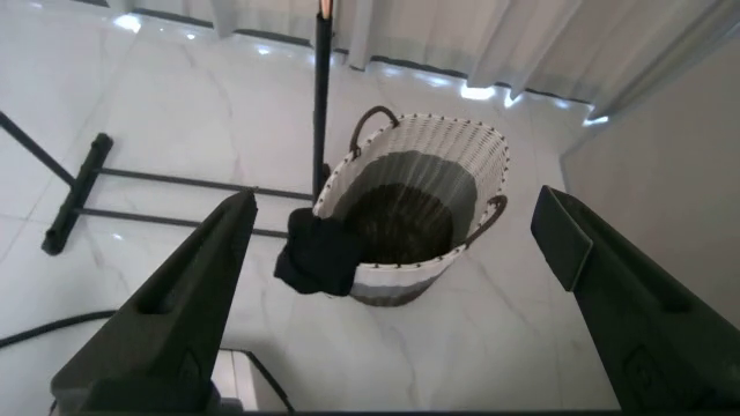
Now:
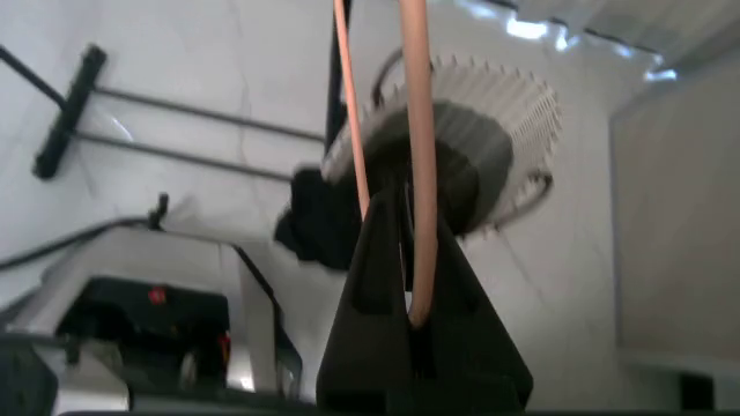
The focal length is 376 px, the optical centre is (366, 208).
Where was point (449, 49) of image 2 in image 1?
[411, 110]
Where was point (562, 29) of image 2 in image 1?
[507, 90]
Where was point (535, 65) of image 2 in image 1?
[487, 119]
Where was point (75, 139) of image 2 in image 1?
[83, 215]
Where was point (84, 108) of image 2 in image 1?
[92, 187]
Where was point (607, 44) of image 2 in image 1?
[547, 99]
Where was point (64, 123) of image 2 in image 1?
[73, 201]
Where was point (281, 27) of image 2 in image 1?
[266, 107]
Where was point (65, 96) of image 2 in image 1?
[76, 178]
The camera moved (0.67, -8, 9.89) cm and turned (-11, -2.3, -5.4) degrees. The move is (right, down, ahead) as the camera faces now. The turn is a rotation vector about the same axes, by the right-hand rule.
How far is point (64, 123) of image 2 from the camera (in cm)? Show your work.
Same point in image 1: (73, 201)
Lens distortion: small
With the camera's turn undone = (73, 201) rotated by (11, 2.3, 5.4) degrees = (94, 102)
Disparity in x = 94 − 64 = 30 px
Pixels from centre = 94 − 366 = -272 px
Depth = (focal length × move right − pixels from centre × move ahead) ÷ disparity = (376 × 0.67 − (-272) × 9.89) ÷ 30 = (251.92 − (-2690.08)) ÷ 30 = 2942 ÷ 30 = 98.1 cm
